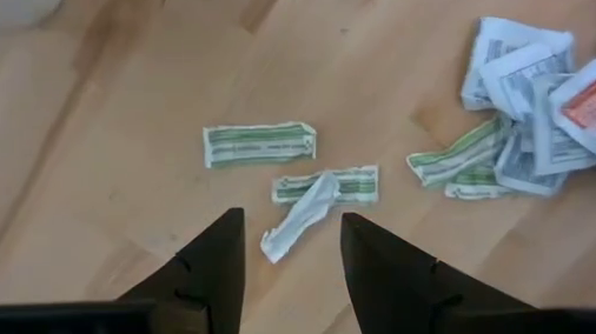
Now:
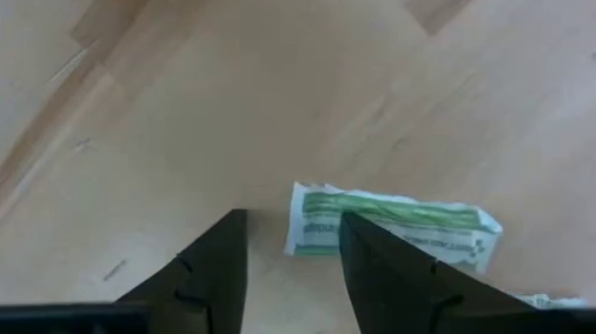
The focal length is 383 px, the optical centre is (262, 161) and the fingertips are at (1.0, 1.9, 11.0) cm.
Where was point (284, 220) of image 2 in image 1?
[200, 150]
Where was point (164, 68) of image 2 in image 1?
[121, 77]
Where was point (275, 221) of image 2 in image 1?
[196, 151]
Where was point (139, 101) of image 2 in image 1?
[111, 96]
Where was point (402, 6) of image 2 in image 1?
[236, 23]
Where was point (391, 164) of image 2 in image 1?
[251, 105]
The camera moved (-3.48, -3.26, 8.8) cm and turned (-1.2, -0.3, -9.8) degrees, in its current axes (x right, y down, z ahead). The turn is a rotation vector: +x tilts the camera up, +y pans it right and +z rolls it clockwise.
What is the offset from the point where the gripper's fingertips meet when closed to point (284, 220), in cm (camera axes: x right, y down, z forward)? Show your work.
Same point in image 1: (200, 150)
Lens distortion: small
Corrected for the turn = (200, 150) rotated by (1.2, 0.3, 9.8) degrees = (205, 132)
Shift in y = 132 − 220 = -88 px
Pixels from centre = 132 − 161 = -29 px
Depth = (focal length × move down − pixels from centre × move ahead) / shift = (383 × (-3.26) − (-29) × 8.8) / (-88) = (-1248.58 − (-255.2)) / (-88) = -993.38 / (-88) = 11.3 cm
Right of the camera = (x − centre x) × depth / focal length = (284 − 262) × 11.3 / 383 = 0.6 cm
Down from the camera = (y − centre y) × depth / focal length = (220 − 161) × 11.3 / 383 = 1.7 cm
From the fingertips = (right, down, depth) − fingertips = (0.6, 1.7, 11.3) − (1.0, 1.9, 11.0) = (-0.4, -0.2, 0.3) cm
Would the fingertips close on that exact spot? yes
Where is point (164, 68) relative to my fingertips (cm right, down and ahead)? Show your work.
Same point in image 1: (121, 77)
Lens distortion: small, but the shift is too small to rely on once the turn is undone
Depth by eye ≈ 9.7 cm
Right of the camera = (x − centre x) × depth / focal length = (164 − 262) × 9.7 / 383 = -2.5 cm
Down from the camera = (y − centre y) × depth / focal length = (68 − 161) × 9.7 / 383 = -2.4 cm
From the fingertips = (right, down, depth) − fingertips = (-2.5, -2.4, 9.7) − (1.0, 1.9, 11.0) = (-3.5, -4.3, -1.3) cm
Would the fingertips close on that exact spot? no
